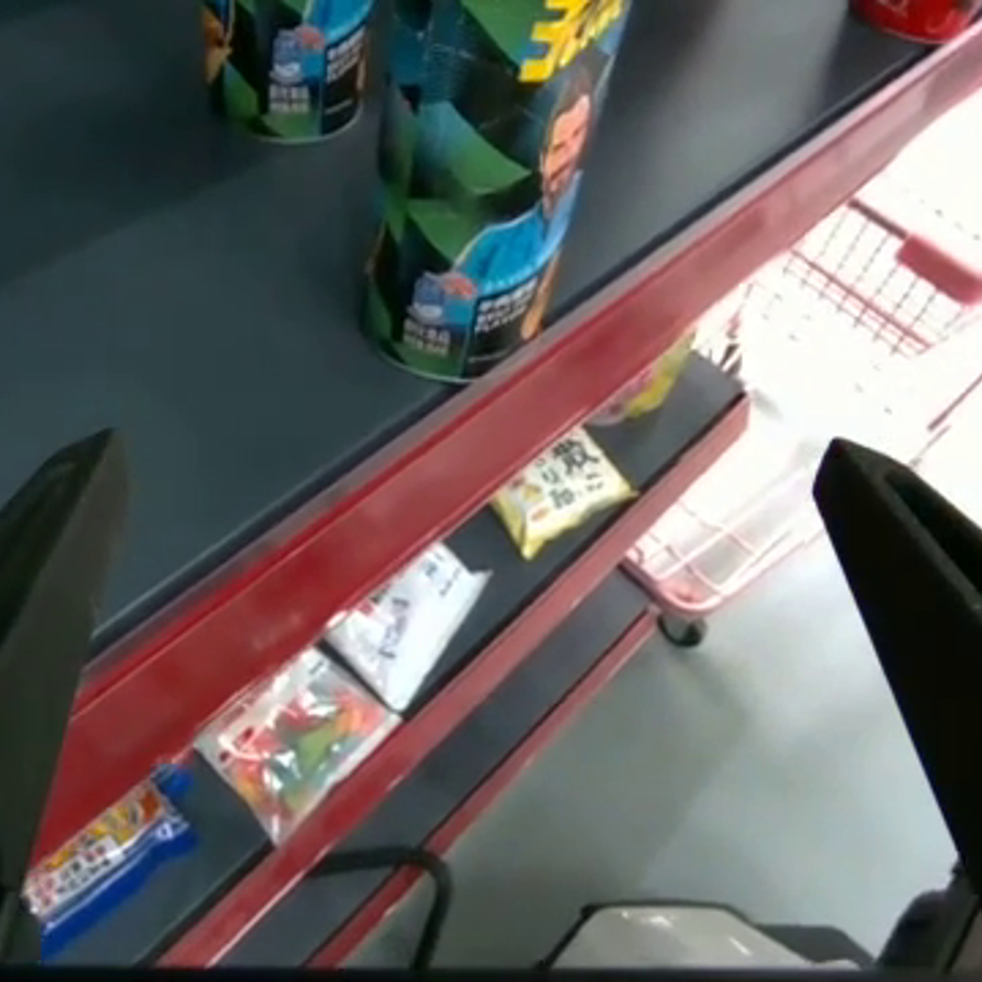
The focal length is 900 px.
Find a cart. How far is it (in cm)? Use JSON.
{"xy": [868, 328], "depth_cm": 86.8}
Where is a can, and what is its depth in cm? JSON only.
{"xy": [500, 64], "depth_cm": 24.0}
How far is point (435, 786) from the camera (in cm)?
106.1
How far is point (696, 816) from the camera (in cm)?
120.5
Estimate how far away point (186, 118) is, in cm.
39.4
